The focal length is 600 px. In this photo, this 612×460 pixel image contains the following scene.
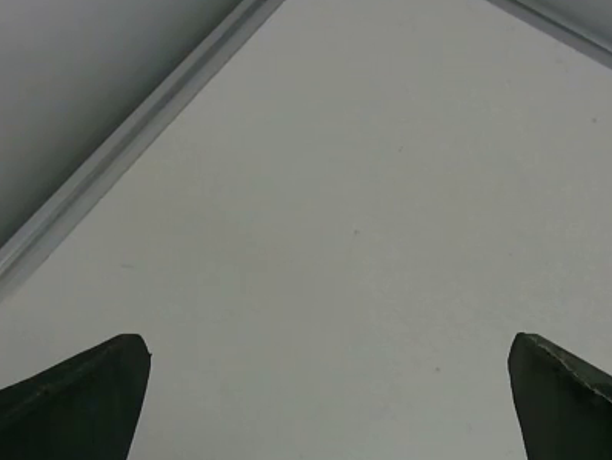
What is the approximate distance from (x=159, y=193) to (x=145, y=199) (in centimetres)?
1.1

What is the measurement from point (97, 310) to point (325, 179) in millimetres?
199

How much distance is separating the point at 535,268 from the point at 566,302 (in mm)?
36

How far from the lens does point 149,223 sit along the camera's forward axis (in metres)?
0.454

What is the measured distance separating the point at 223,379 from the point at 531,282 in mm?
249

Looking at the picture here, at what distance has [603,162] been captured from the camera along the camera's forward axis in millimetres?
524

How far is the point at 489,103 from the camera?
54.4cm

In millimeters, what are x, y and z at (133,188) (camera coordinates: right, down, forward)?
(-132, -31, 469)

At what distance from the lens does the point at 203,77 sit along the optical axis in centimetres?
53.7

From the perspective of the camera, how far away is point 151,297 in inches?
16.74

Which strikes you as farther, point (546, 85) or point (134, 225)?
point (546, 85)

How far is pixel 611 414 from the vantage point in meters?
0.086

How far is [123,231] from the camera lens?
44.9cm

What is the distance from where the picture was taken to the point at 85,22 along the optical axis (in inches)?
20.68

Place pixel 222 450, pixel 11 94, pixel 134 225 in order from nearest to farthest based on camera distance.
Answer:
pixel 222 450, pixel 134 225, pixel 11 94

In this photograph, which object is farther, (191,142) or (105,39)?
(105,39)

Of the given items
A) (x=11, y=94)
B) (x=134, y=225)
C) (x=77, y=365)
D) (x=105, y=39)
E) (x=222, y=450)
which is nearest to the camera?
(x=77, y=365)

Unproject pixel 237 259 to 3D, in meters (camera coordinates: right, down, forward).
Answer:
(-0.050, 0.023, 0.446)

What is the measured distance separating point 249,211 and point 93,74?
218 millimetres

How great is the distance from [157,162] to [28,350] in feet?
0.559

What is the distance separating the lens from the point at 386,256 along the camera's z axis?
1.502 feet

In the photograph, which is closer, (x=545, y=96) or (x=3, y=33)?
(x=3, y=33)

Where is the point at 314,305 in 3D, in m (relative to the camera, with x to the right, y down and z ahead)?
(0.006, 0.056, 0.433)
